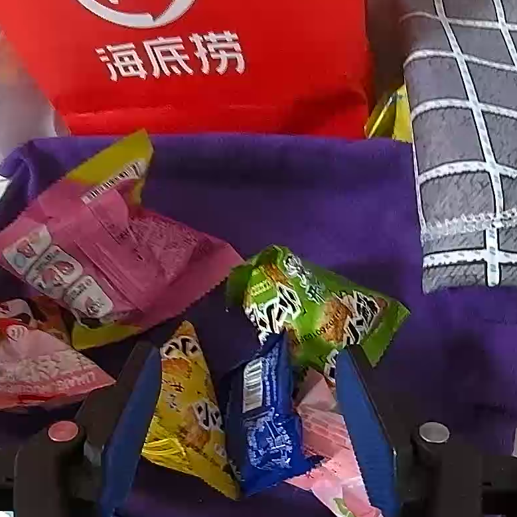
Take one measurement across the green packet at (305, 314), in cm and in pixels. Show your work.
True size ≈ 8.2 cm
Endpoints: (228, 278), (384, 352)
Size in pixels = sqrt((384 - 228)^2 + (352 - 278)^2) = 173 px
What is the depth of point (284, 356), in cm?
16.0
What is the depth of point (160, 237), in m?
0.202
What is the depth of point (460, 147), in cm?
17.1
